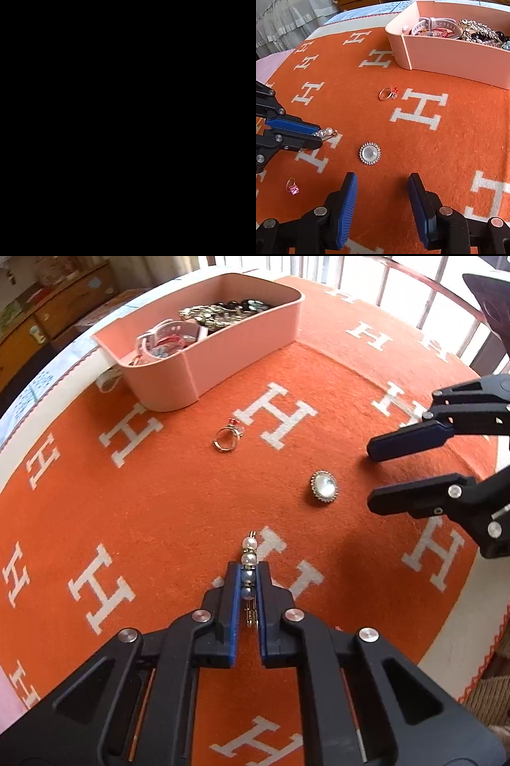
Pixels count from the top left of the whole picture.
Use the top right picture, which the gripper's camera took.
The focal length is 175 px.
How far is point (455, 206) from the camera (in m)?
0.109
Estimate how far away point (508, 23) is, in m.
0.161
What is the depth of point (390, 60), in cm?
21.8
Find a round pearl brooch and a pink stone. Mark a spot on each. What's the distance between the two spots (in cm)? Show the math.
Round pearl brooch: at (370, 153), depth ≈ 15.0 cm
Pink stone: at (292, 187), depth ≈ 15.2 cm
Offset in the image plane ≈ 8.8 cm
Depth offset = 15.2 - 15.0 = 0.2 cm
Total distance = sqrt(offset in the image plane^2 + depth offset^2) = sqrt(8.8^2 + 0.2^2) = 8.8 cm
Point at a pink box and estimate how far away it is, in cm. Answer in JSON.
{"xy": [468, 65], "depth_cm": 14.9}
